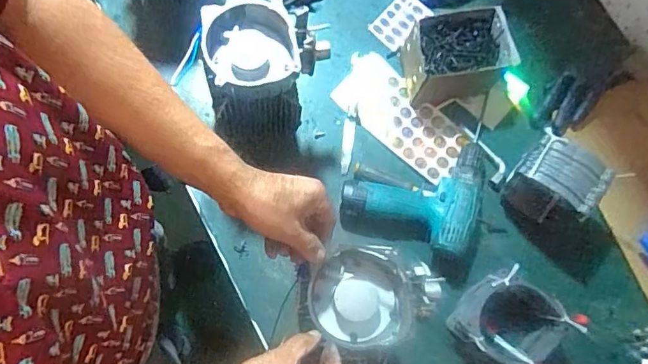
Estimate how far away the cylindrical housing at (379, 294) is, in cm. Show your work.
Edges: (299, 295), (442, 295)
Actual span ≈ 16.3 cm
Span in pixels = 442 - 299 = 143 px
Focal length ≈ 500 px
Depth = focal length × actual span / span in pixels = 500 × 16.3 / 143 = 57.0 cm
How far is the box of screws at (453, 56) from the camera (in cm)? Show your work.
Edges: (401, 69), (513, 40)
Actual span ≈ 18.3 cm
Span in pixels = √((513 - 401)² + (69 - 40)²) = 116 px
Depth = focal length × actual span / span in pixels = 500 × 18.3 / 116 = 78.9 cm
